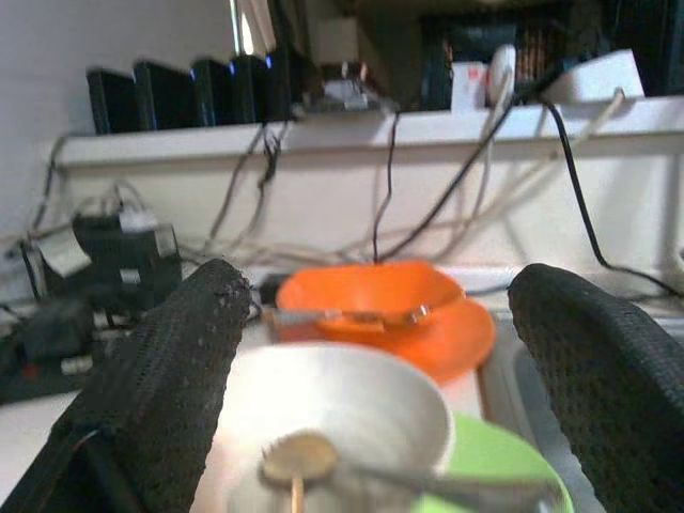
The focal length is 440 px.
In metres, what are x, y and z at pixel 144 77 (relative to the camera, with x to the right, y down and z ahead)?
(-0.302, -0.270, 0.646)

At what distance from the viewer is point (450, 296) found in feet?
1.427

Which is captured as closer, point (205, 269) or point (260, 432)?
point (205, 269)

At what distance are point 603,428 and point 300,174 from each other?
0.569m

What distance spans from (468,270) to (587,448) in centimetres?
52.2

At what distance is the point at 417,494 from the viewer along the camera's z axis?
17.5 centimetres

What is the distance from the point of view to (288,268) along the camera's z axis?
62.4cm

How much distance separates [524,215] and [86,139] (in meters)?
0.648

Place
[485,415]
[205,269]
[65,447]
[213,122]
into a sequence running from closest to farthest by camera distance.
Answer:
[65,447] < [205,269] < [485,415] < [213,122]

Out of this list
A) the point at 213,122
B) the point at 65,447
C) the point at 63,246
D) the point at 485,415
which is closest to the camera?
the point at 65,447

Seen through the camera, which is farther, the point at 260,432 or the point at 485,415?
the point at 485,415

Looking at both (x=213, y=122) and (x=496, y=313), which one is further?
(x=213, y=122)

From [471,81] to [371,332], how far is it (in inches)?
14.92

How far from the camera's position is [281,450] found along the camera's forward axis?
0.253 meters

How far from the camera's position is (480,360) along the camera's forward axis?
39.0 centimetres

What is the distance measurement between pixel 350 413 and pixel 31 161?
25.42 inches

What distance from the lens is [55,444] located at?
5.5 centimetres

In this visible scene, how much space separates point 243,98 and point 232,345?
0.618 m

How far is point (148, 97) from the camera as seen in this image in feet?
2.132

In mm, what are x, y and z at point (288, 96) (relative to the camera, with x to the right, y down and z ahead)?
(-80, -226, 609)

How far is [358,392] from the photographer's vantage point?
27.7 cm

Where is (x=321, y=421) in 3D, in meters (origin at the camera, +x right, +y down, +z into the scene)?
(-0.015, 0.107, 0.278)

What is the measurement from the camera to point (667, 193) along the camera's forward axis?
0.512 m
